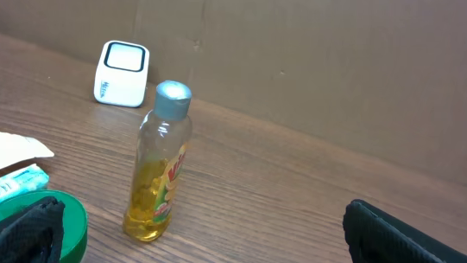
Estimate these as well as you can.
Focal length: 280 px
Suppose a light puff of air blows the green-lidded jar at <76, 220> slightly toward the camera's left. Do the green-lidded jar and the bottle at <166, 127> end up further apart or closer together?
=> Further apart
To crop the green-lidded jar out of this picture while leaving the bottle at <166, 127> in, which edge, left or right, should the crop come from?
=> Left
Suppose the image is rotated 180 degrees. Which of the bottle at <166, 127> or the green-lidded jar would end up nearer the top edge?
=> The green-lidded jar
